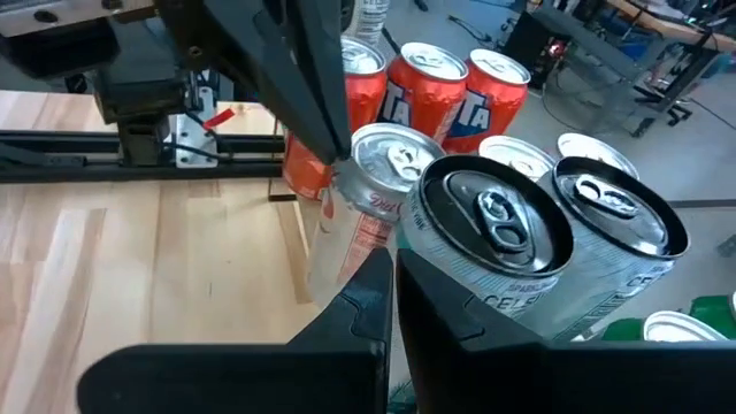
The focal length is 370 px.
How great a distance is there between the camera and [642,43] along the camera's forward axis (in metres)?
2.79

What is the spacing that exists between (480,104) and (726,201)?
3354mm

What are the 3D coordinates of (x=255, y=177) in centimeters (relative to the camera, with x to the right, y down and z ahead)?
(-15.3, -3.5, 52.3)

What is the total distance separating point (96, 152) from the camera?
0.46 metres

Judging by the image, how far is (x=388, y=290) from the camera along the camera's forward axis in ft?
0.25

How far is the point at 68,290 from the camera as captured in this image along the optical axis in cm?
35.8

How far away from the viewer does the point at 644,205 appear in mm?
145

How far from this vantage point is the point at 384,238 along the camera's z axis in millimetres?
183

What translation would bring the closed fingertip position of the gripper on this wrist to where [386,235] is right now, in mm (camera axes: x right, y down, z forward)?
(0, -3, 73)

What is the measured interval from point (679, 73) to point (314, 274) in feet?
12.38

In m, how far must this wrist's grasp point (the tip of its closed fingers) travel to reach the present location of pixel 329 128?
0.05

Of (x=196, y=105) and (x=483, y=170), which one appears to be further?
(x=196, y=105)

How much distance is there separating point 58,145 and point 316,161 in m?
0.38

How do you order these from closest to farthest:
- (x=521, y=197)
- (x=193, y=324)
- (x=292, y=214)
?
(x=521, y=197) < (x=193, y=324) < (x=292, y=214)

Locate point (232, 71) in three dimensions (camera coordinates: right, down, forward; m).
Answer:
(-0.049, -0.049, 0.138)

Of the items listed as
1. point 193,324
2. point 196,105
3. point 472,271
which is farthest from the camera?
point 196,105

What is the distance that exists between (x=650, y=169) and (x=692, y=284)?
107.8 centimetres

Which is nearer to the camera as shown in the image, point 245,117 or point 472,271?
point 472,271

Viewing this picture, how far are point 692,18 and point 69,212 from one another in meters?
3.55

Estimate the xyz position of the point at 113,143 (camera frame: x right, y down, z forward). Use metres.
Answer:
(-0.324, -0.077, 0.475)

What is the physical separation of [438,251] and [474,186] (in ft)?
0.10

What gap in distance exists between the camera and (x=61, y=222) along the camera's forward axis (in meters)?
0.40

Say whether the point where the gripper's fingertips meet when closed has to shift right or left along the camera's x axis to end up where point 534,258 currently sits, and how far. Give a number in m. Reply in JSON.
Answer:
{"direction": "right", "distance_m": 0.040}

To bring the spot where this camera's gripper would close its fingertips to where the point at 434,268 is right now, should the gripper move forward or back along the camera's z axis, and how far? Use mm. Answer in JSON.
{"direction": "back", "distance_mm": 20}

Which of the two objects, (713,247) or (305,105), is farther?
(713,247)

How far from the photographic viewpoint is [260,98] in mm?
130

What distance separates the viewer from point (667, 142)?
3.09 meters
